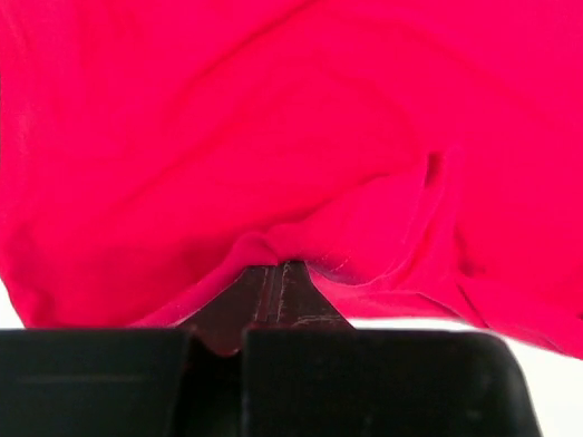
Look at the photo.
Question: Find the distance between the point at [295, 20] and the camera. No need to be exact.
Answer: 0.27 m.

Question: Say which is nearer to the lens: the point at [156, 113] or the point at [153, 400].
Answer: The point at [153, 400].

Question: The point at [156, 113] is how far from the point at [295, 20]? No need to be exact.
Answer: 0.11 m.

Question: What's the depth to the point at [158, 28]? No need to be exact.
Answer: 0.26 m.

